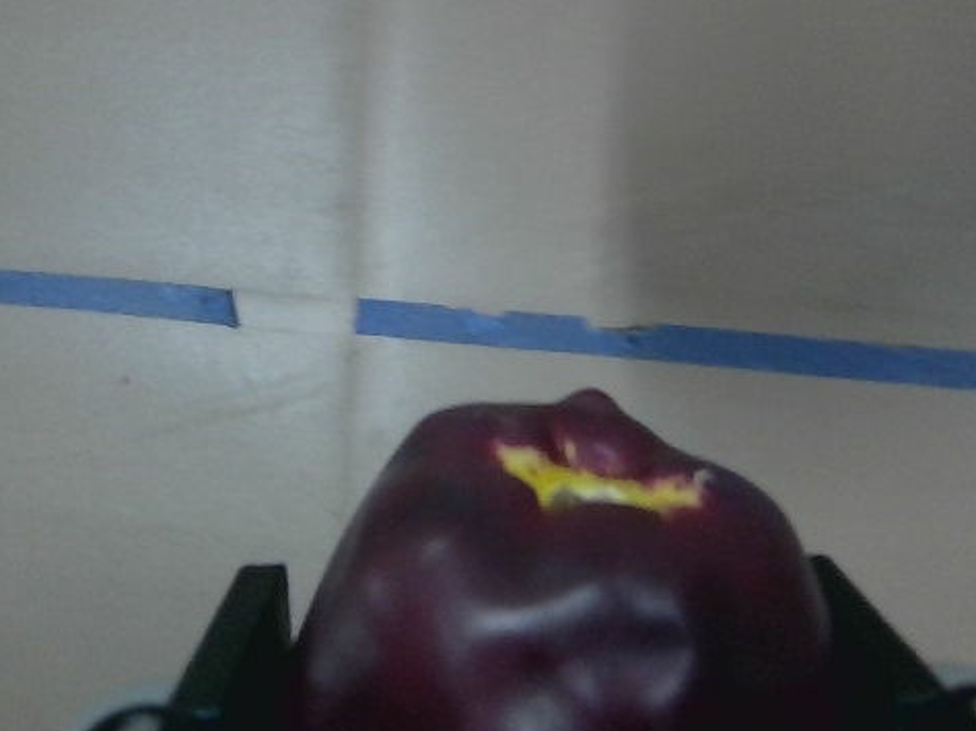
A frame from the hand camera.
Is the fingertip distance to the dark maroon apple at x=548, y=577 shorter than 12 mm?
no
